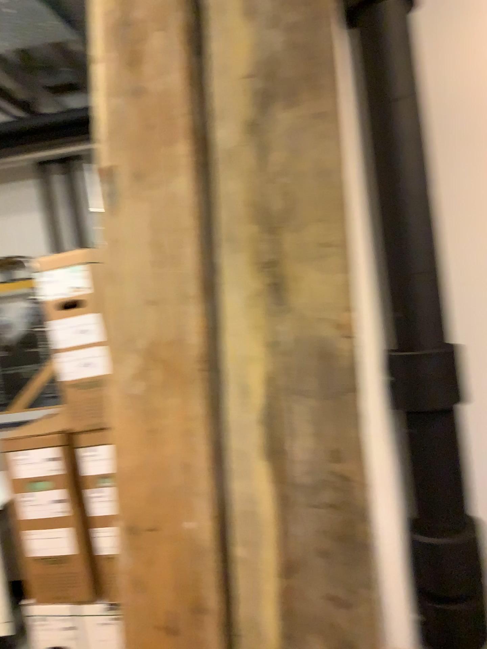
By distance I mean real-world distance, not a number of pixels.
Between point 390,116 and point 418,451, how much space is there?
935mm

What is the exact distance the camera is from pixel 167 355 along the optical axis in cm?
120

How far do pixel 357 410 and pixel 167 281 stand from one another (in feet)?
1.62

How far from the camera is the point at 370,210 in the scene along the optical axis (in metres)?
1.14

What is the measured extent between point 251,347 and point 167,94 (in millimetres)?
591

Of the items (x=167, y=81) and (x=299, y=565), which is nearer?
(x=299, y=565)

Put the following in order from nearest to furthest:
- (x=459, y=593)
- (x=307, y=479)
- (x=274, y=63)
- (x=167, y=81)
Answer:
(x=307, y=479)
(x=274, y=63)
(x=167, y=81)
(x=459, y=593)

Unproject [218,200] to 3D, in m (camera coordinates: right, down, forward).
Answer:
(-0.05, -0.24, 1.11)

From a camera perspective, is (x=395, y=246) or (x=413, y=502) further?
(x=413, y=502)

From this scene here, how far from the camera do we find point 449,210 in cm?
151

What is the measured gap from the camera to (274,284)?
3.46ft

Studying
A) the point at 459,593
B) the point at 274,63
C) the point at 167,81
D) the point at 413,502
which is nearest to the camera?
the point at 274,63

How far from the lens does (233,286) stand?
3.52 ft

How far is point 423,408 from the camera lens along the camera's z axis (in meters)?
1.34

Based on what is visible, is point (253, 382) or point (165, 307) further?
point (165, 307)

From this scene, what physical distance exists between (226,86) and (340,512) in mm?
879

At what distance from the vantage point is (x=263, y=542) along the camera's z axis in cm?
104

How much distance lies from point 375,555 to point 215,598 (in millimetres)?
337

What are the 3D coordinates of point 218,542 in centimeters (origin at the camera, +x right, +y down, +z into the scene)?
(-5, 46, 109)

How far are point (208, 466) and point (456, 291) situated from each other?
2.86ft

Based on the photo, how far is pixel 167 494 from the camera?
3.87ft

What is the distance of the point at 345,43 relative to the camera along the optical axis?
1.07m

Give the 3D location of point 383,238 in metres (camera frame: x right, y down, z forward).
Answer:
(0.32, -0.18, 1.23)
